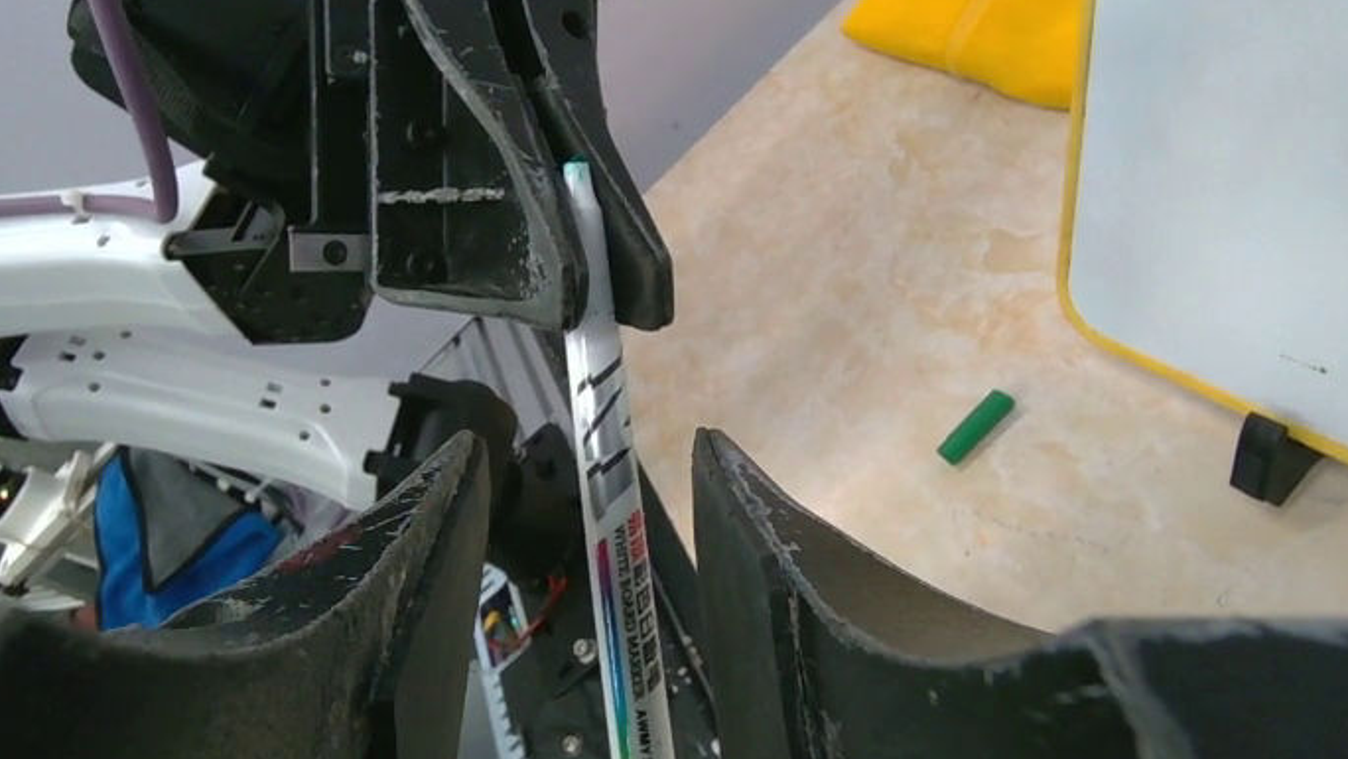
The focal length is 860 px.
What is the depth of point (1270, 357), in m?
0.30
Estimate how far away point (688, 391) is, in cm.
56.7
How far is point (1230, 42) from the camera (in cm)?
28.2
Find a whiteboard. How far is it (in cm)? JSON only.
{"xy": [1262, 150], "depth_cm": 28.5}
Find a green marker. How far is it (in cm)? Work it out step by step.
Pixel: (994, 407)
Endpoints: (943, 459), (1008, 395)
Span in the image = √((1008 − 943)² + (459 − 395)²) = 91 px
Real span ≈ 4.3 cm
Distance = focal length × real span / span in the image = 860 × 4.3 / 91 = 40.6 cm
